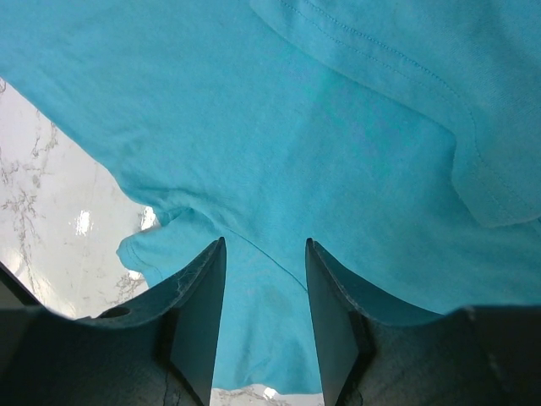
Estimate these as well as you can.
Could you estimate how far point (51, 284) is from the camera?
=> 374 millimetres
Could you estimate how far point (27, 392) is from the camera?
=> 33 millimetres
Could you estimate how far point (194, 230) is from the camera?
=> 234 millimetres
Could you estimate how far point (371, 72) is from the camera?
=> 152 millimetres
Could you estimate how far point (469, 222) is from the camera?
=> 151 millimetres
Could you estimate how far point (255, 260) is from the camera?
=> 220 millimetres
